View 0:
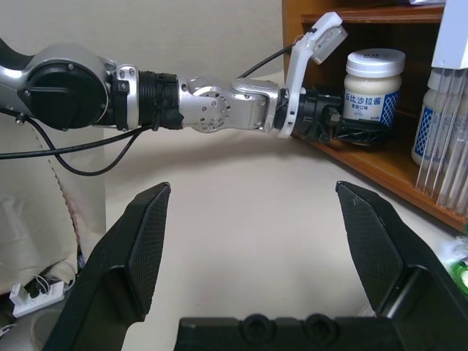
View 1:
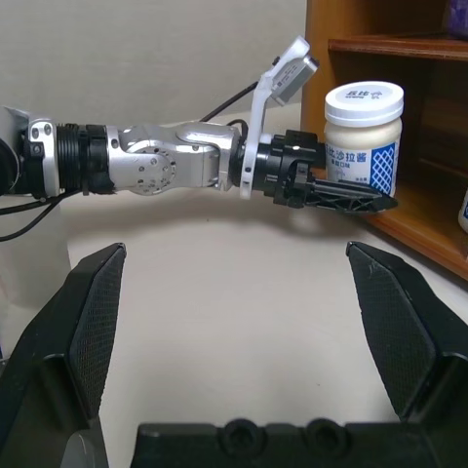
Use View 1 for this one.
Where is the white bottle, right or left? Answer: right
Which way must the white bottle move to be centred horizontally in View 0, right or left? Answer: left
